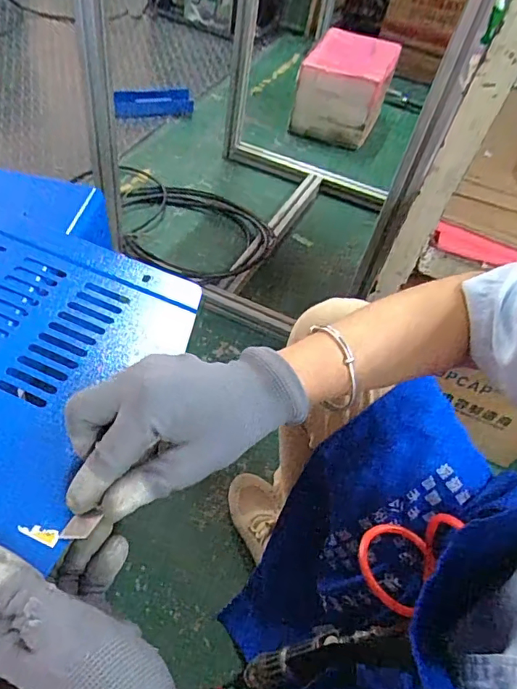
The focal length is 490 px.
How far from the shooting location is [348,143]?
1.684 m

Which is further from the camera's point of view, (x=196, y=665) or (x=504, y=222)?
(x=504, y=222)

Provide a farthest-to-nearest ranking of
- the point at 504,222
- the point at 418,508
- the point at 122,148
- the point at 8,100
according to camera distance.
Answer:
1. the point at 8,100
2. the point at 122,148
3. the point at 504,222
4. the point at 418,508

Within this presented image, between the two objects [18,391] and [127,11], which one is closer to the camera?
[18,391]

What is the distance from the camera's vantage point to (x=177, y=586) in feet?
2.367

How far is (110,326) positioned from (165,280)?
7.3 cm

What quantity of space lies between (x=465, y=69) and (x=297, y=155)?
100.8cm

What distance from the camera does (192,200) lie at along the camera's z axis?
1399mm

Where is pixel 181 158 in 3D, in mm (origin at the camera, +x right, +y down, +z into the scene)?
(-239, -521, 1522)

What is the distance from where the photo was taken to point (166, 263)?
3.829 ft

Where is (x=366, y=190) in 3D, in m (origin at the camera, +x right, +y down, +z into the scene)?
(0.286, -0.407, 1.515)

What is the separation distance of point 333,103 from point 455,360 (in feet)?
4.675

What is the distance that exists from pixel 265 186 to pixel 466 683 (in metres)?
1.387

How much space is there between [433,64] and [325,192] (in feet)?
3.034

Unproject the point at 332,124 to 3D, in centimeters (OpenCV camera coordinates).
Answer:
(20.6, -64.3, 167.0)

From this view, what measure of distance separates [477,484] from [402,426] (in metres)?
0.091

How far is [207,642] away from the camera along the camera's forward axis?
653 mm

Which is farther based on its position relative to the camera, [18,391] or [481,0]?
[481,0]

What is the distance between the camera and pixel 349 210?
1488mm

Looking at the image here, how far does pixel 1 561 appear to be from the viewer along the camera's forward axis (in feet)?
0.767

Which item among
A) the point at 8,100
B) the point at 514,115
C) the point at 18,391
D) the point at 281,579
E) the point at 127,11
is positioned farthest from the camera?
the point at 127,11

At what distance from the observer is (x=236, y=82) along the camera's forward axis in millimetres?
1536

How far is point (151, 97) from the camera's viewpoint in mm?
1673
